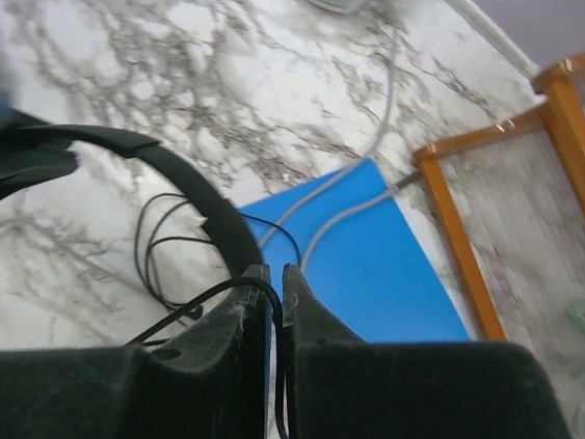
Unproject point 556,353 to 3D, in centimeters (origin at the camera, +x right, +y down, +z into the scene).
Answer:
(27.5, 14.0, 41.8)

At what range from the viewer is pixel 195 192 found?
0.16 m

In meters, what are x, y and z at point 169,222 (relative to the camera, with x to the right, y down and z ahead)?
(-0.118, 0.003, 0.393)

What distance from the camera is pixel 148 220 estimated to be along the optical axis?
0.39 metres

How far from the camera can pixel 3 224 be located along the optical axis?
0.37 m

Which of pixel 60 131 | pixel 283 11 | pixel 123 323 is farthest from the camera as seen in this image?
pixel 283 11

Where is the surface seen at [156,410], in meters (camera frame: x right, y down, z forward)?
(-0.012, 0.016, 0.035)

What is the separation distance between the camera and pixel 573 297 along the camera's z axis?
1.418ft

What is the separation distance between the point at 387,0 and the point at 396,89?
118 mm

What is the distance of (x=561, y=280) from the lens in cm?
43.6

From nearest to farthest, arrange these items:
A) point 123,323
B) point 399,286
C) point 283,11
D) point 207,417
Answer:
1. point 207,417
2. point 123,323
3. point 399,286
4. point 283,11

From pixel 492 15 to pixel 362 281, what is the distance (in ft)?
1.24

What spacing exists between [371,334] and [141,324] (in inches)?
8.36

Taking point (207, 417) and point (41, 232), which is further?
point (41, 232)

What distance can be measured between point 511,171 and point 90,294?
1.500ft

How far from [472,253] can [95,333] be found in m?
0.37

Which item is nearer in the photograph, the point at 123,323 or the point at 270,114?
the point at 123,323

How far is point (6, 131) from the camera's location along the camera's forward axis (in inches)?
6.19

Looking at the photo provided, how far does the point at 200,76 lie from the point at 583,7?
409mm

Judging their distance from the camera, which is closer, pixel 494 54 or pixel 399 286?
pixel 399 286

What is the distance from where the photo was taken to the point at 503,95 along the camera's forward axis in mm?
480

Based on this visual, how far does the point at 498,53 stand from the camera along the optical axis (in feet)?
1.61

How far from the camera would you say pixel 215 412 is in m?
0.05
